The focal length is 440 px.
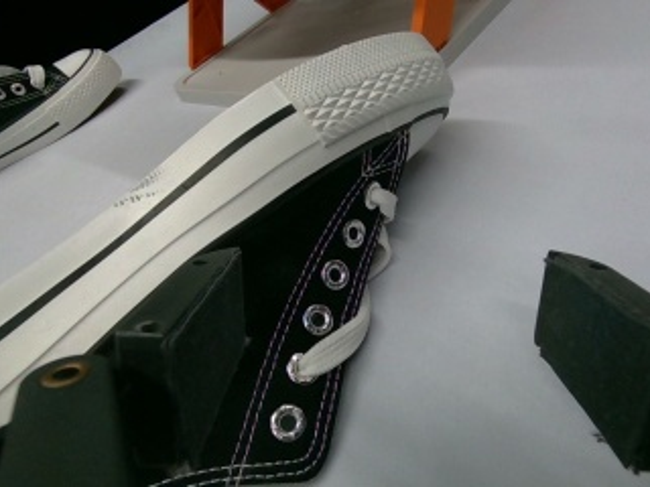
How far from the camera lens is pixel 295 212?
0.478 ft

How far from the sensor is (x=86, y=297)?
0.120m

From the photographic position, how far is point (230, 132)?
5.25 inches

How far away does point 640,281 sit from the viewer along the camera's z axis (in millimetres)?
131

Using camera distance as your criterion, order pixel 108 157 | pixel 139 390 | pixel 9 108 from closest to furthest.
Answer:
1. pixel 139 390
2. pixel 108 157
3. pixel 9 108

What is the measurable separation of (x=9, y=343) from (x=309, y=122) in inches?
3.92

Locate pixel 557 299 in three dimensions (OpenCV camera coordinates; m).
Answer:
(0.051, 0.012, 0.093)

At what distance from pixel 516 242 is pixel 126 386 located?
13.7cm

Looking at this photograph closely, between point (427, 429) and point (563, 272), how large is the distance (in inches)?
2.45

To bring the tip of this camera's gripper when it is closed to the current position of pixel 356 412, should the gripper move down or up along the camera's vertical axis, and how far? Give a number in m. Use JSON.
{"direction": "down", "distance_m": 0.044}

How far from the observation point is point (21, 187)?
0.377 meters

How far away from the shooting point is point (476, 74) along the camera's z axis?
24.7cm

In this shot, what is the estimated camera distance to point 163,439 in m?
0.069

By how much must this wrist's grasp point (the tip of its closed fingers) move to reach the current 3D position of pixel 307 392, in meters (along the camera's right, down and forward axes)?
(-0.019, 0.037, 0.023)

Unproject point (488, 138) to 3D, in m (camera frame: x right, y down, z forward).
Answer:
(0.077, -0.049, 0.204)

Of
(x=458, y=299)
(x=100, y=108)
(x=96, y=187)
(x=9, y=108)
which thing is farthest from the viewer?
(x=100, y=108)

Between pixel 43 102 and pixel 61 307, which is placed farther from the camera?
pixel 43 102

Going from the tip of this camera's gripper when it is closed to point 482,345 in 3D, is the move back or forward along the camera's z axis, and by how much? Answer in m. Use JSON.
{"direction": "forward", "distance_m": 0.024}

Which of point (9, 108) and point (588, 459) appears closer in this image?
point (588, 459)

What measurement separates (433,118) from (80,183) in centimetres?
28.0

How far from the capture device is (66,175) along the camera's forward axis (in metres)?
0.361

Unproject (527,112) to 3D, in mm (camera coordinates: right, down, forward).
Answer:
(97, -63, 207)

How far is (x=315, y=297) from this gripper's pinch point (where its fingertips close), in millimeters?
39

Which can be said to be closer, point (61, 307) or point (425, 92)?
point (61, 307)

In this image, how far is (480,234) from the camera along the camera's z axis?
0.166 m

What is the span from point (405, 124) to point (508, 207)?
2.14 inches
